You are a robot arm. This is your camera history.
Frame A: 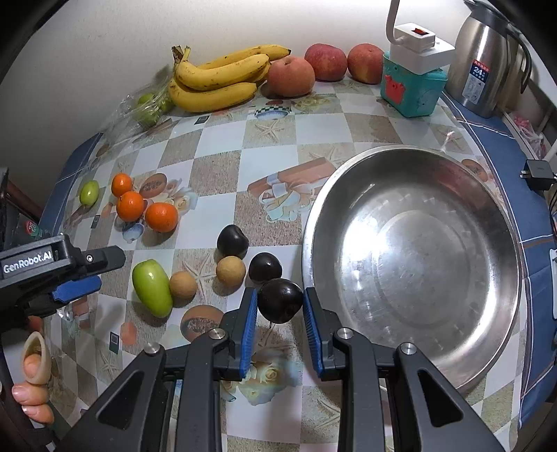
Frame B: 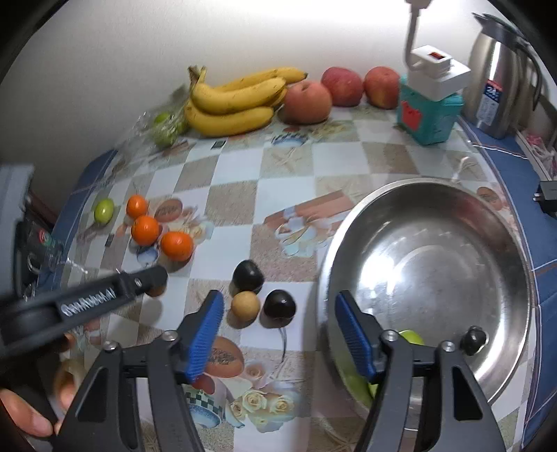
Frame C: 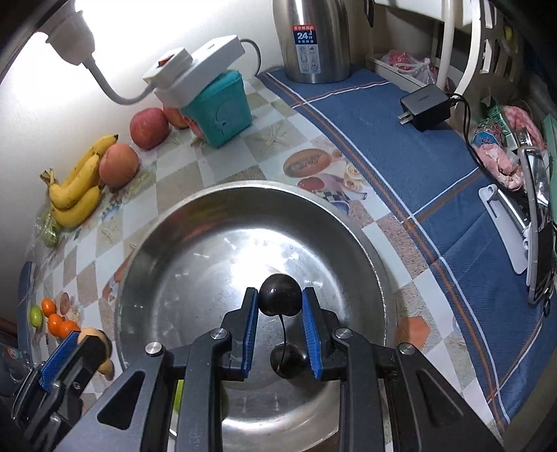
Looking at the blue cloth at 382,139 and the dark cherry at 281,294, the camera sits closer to the dark cherry.
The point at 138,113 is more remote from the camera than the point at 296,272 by 3.7 in.
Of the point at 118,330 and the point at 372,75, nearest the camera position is the point at 118,330.
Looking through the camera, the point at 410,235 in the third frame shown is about 6.4 in away.
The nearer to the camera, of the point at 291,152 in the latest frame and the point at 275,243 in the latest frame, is the point at 275,243 in the latest frame.
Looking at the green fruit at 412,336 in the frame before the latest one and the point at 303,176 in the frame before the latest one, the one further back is the point at 303,176 in the frame before the latest one.
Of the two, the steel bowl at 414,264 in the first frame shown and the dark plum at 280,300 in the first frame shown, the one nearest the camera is the dark plum.
